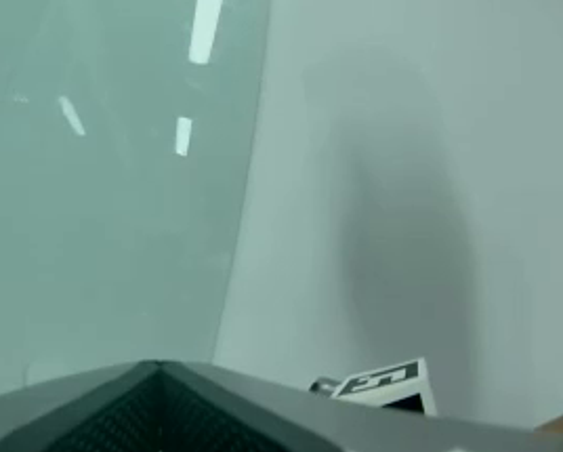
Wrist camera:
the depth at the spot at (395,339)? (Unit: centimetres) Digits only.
40.7
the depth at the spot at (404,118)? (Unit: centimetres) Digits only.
44.7
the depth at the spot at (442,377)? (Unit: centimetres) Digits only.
39.7
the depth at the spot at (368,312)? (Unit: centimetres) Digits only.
41.0
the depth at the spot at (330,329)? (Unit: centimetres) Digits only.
40.3
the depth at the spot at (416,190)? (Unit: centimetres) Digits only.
43.2
